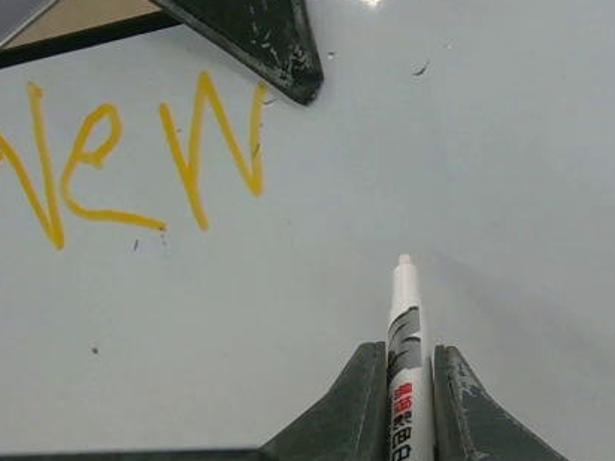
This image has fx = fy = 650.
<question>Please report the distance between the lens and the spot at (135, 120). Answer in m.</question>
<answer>approx. 0.237m</answer>
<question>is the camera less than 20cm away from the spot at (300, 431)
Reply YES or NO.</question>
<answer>YES</answer>
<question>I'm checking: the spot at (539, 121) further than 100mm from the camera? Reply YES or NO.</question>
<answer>YES</answer>
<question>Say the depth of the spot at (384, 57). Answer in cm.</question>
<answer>approx. 22.1cm</answer>
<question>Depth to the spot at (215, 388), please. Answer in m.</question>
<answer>approx. 0.252m</answer>
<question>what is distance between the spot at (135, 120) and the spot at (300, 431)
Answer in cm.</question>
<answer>approx. 17.1cm</answer>
